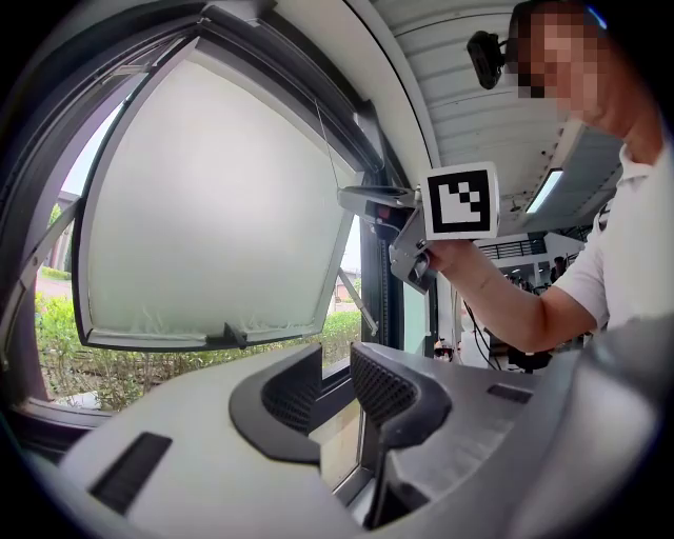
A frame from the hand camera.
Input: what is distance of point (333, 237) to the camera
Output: 683 millimeters.
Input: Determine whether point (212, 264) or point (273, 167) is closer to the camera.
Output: Point (212, 264).
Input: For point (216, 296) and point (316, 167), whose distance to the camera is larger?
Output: Point (316, 167).
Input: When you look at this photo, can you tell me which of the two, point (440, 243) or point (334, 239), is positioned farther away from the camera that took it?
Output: Point (334, 239).
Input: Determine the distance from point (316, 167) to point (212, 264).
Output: 474 millimeters.
